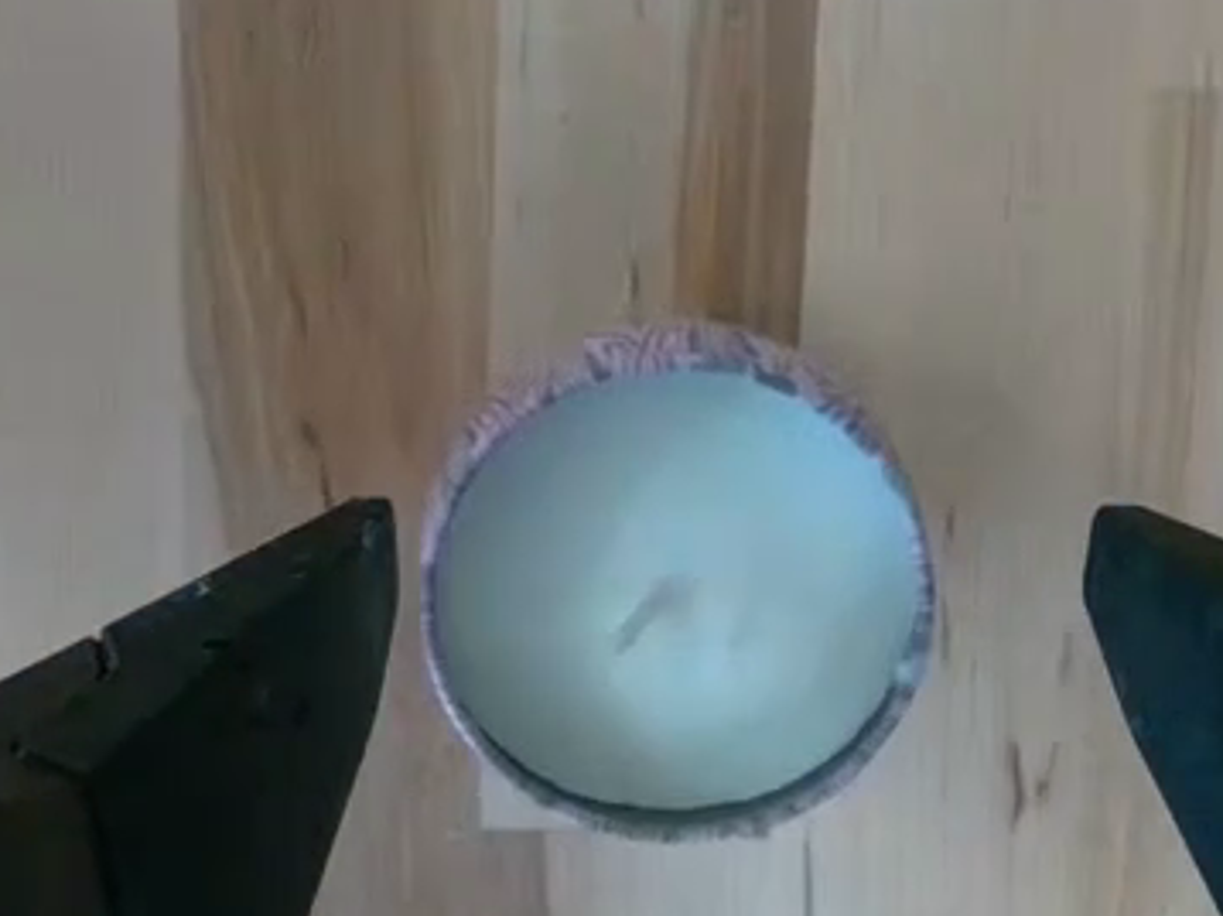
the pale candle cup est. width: 2.4 inches
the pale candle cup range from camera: 5.3 inches
